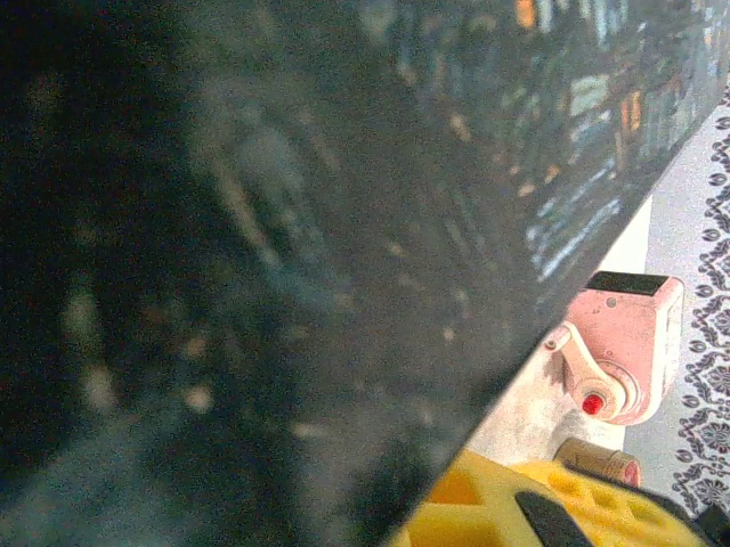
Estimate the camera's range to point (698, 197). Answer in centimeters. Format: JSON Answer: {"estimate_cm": 48.1}
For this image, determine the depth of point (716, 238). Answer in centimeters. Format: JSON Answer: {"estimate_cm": 46.9}
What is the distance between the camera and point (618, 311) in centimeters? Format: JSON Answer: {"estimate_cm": 26.3}
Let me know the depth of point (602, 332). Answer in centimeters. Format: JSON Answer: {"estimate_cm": 27.0}
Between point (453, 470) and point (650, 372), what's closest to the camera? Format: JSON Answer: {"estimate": "point (453, 470)"}
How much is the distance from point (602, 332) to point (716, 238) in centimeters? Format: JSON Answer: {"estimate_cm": 31.4}
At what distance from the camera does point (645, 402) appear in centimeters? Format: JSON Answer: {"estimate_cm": 26.2}
